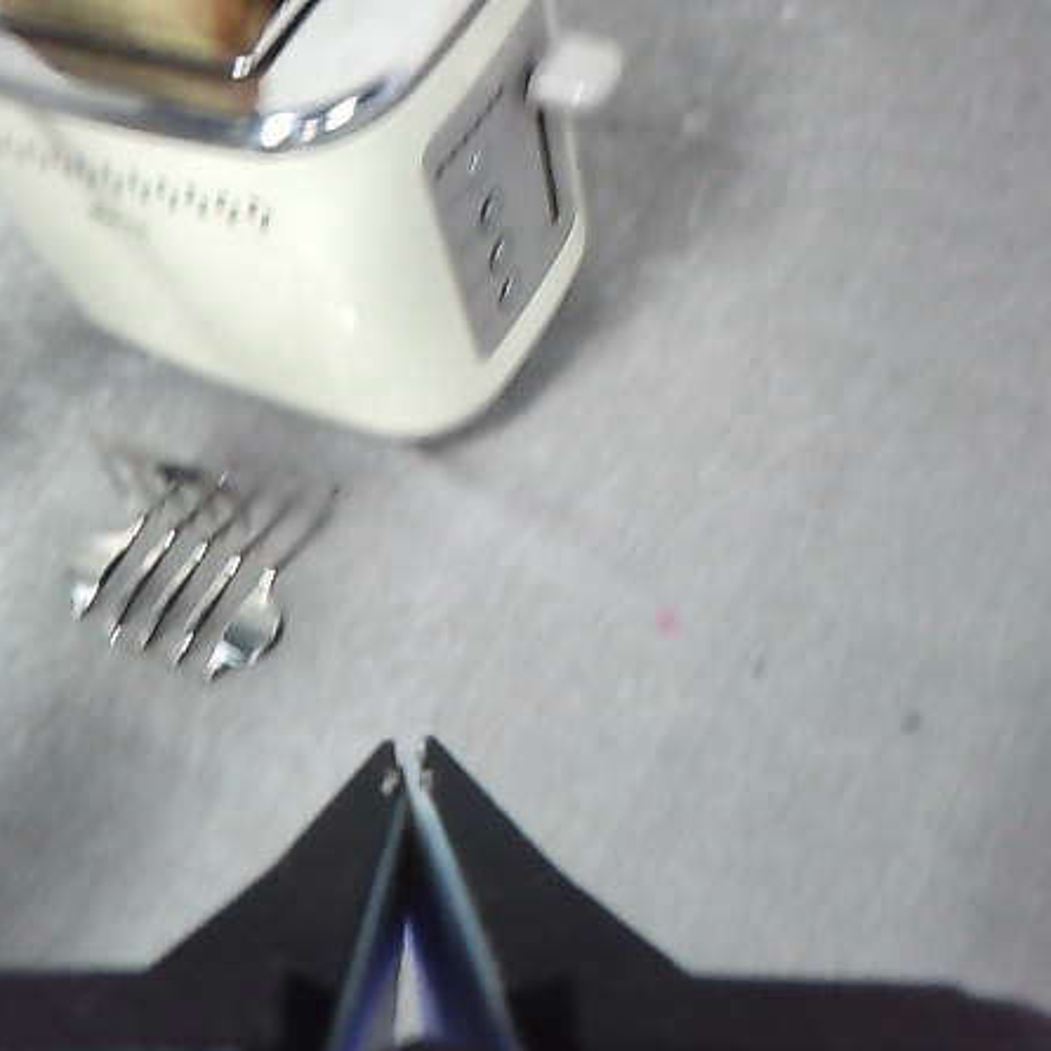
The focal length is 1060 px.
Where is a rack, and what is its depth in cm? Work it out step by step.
Pixel: (184, 569)
Endpoints: (172, 658), (219, 470)
Span in the image = √((219 - 172)² + (658 - 470)²) = 194 px
Real span ≈ 9.1 cm
Depth = focal length · real span / span in the image = 1060 · 9.1 / 194 = 49.7 cm
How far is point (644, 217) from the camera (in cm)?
50.2
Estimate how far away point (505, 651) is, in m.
0.418
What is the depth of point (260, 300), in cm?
40.1
